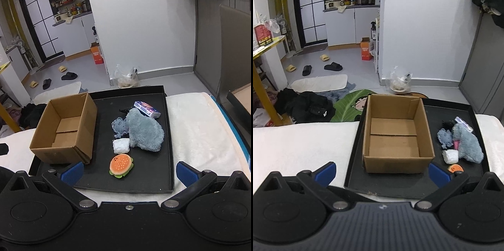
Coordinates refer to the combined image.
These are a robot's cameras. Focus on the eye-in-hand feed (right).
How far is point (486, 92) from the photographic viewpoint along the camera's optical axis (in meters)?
0.996

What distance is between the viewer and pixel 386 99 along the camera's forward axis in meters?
0.394

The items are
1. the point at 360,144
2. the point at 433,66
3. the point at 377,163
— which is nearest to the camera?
the point at 377,163

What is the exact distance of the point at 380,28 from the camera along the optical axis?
40.51 inches

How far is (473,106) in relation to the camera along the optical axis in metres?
1.201

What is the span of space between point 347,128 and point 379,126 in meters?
0.099

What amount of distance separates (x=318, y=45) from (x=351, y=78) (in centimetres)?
161.6

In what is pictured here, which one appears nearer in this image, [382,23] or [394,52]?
[382,23]

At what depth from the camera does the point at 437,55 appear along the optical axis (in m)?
1.146

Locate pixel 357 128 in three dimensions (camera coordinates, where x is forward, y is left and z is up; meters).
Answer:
(0.410, 0.060, -0.010)

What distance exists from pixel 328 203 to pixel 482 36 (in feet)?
4.958

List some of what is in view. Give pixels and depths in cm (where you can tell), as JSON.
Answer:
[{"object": "small blue plush", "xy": [444, 136], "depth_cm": 39.7}, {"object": "black tray", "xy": [384, 185], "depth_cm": 32.7}, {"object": "white-covered bed", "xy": [287, 146], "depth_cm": 39.0}, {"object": "white soft wad", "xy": [450, 156], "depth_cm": 34.5}, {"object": "yellow table", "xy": [259, 87]}, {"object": "grey-blue plush", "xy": [467, 145], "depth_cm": 33.9}]

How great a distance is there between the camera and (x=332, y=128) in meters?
0.439

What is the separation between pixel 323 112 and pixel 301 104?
0.171 meters

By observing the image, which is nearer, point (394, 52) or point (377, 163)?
point (377, 163)

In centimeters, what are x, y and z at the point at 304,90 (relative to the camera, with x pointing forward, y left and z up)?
(131.9, 77.2, 36.7)

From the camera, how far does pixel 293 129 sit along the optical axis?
17.00 inches

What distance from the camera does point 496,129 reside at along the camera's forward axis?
0.421m
